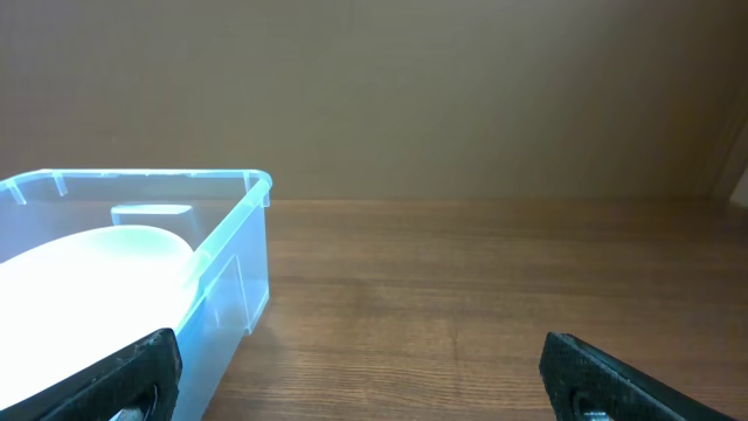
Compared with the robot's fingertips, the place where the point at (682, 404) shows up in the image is lower.
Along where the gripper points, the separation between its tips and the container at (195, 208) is 0.288 m.
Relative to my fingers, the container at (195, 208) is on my left.
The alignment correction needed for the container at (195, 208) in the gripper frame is 0.185 m to the left and 0.093 m down.
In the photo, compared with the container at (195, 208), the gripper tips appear lower.
